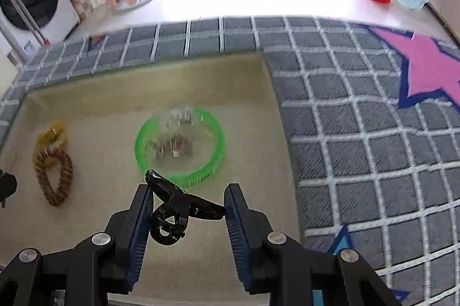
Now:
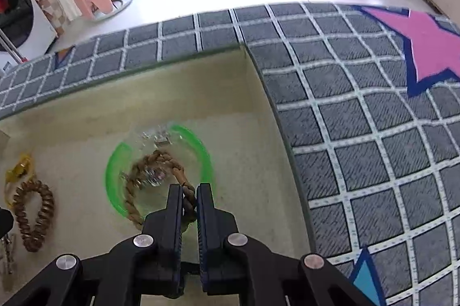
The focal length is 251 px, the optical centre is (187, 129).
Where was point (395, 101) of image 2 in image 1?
[384, 110]
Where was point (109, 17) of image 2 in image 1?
[132, 8]
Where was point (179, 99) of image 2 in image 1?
[202, 88]
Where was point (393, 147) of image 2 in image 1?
[378, 147]
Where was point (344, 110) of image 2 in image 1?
[339, 112]
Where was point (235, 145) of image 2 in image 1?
[244, 129]
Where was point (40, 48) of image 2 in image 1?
[62, 31]
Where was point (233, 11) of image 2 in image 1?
[253, 18]
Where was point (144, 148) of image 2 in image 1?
[169, 124]
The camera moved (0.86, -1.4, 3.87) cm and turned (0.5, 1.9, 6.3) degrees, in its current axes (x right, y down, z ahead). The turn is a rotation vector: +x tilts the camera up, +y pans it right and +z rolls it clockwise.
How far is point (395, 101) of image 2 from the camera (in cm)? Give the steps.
Match in image 1: (384, 110)
Lens distortion: too large to triangulate
Depth ≈ 15.5 cm
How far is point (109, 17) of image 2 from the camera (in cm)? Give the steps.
Match in image 1: (132, 8)
Lens distortion: too large to triangulate
Depth ≈ 152.6 cm
